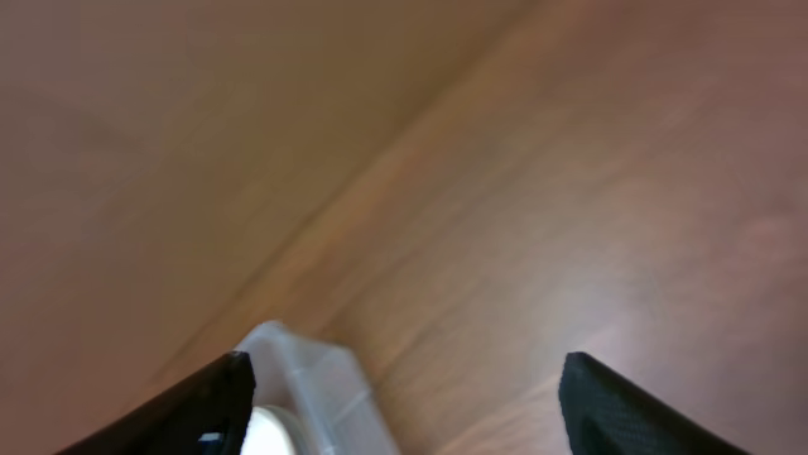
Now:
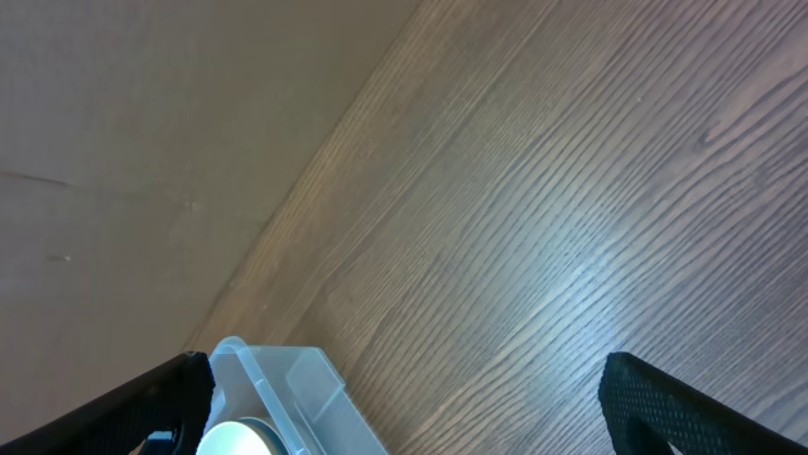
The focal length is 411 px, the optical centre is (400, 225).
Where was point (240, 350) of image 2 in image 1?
[280, 337]
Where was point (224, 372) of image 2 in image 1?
[256, 356]
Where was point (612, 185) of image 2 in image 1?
[682, 236]
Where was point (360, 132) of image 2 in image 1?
[423, 144]
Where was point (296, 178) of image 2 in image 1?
[350, 179]
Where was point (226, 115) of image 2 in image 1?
[303, 106]
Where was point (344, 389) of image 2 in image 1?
[369, 395]
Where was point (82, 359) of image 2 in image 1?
[112, 319]
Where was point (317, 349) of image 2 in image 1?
[348, 350]
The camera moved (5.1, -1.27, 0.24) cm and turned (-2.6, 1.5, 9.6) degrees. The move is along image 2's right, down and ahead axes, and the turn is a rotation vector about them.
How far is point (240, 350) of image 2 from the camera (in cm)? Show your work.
Match in image 1: (280, 337)
Lens distortion: small
With the camera's turn undone = (280, 337) rotated by (2.6, -1.5, -9.6) degrees = (289, 337)
Disparity in x = 289 - 240 = 49 px
Pixels from centre = 289 - 400 = -111 px
Depth = (focal length · move right - pixels from centre · move ahead) / disparity = (411 · 5.1 - (-111) · 0.24) / 49 = (2096.1 - (-26.64)) / 49 = 2122.74 / 49 = 43.3 cm
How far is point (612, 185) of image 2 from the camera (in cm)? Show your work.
Match in image 1: (682, 236)
Lens distortion: small
With the camera's turn undone = (682, 236) rotated by (2.6, -1.5, -9.6) degrees = (664, 172)
Disparity in x = 664 - 612 = 52 px
Pixels from centre = 664 - 400 = 264 px
Depth = (focal length · move right - pixels from centre · move ahead) / disparity = (411 · 5.1 - 264 · 0.24) / 52 = (2096.1 - 63.36) / 52 = 2032.74 / 52 = 39.1 cm
